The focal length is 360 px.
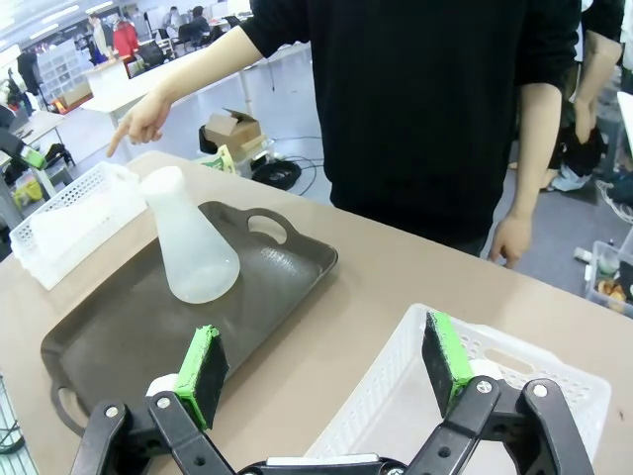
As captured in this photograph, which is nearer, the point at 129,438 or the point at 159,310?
the point at 129,438

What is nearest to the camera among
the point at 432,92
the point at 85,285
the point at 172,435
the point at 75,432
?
the point at 172,435

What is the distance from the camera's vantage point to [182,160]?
797mm

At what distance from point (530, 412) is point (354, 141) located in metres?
0.52

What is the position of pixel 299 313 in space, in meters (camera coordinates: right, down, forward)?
(-0.022, 0.082, 0.437)

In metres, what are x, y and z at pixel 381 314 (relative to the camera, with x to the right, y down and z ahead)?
(0.077, 0.081, 0.419)

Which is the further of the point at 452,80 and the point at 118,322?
the point at 118,322

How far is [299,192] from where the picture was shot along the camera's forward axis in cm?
218.7

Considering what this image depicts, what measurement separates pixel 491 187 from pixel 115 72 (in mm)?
5097

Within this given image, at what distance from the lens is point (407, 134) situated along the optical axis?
498mm

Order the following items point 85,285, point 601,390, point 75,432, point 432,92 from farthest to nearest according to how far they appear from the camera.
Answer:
1. point 85,285
2. point 432,92
3. point 75,432
4. point 601,390

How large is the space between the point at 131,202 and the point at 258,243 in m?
0.30

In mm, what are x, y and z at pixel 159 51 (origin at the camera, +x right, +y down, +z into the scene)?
(-2121, -2619, 4014)

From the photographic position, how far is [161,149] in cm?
303.6

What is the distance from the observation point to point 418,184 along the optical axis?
555mm

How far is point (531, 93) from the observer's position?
43.9 centimetres

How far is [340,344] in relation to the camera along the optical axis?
39.6cm

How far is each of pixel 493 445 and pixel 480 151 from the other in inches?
15.40

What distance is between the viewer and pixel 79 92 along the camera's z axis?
191.82 inches

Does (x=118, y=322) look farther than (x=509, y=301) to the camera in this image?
Yes

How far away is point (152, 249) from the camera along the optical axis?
533 mm

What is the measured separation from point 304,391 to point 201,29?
5114 mm

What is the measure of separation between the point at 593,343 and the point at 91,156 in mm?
4292
